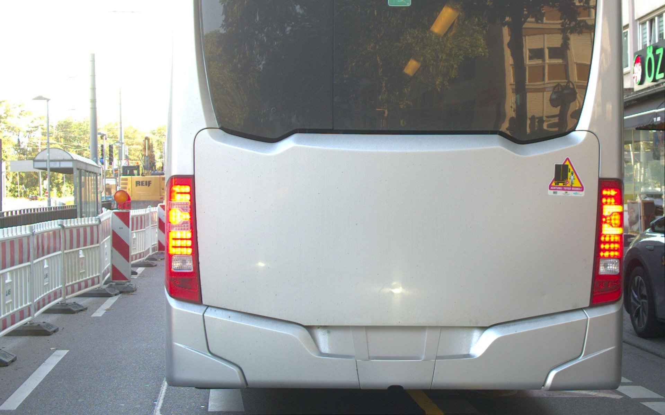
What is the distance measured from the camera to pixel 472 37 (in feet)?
20.4

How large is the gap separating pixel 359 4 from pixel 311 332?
1739 millimetres

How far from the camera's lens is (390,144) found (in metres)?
6.22

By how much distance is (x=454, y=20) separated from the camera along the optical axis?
20.5 feet

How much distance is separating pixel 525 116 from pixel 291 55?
128cm

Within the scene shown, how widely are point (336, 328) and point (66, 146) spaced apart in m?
41.3

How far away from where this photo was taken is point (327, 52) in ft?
20.6

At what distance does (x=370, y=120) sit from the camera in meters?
6.29

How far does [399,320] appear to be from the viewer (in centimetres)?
626

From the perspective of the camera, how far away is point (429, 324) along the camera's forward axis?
6.30 metres

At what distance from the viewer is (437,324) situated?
6.31 meters

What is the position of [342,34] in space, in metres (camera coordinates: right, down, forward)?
(0.06, -0.89, 6.29)

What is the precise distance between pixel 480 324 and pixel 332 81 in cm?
151

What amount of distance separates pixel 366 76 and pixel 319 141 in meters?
0.43

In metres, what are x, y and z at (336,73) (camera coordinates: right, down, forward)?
(0.03, -0.68, 6.29)

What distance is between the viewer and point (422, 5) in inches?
246

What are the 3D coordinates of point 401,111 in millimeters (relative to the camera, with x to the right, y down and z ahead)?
(378, -488, 6318)

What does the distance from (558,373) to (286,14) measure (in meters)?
2.38
